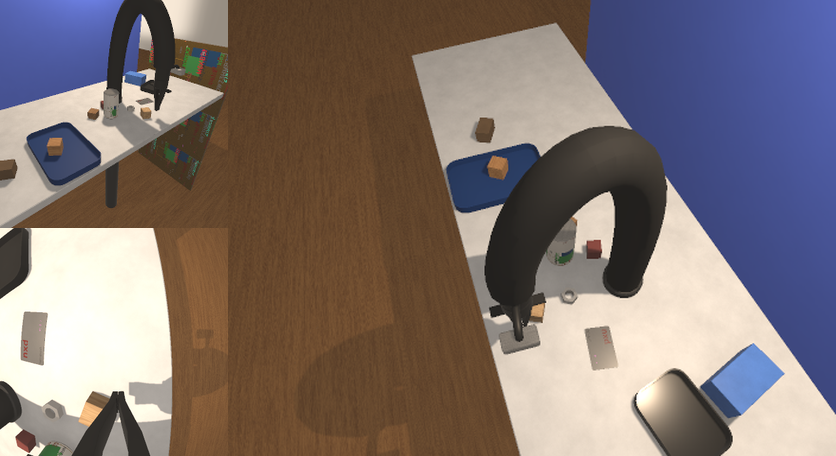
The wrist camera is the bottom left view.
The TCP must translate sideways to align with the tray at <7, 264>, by 24.2cm to the left.
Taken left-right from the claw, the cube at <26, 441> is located 19.2cm to the left.
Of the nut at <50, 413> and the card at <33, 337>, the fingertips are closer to the nut.
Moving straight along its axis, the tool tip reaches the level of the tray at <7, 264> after 5.3cm.
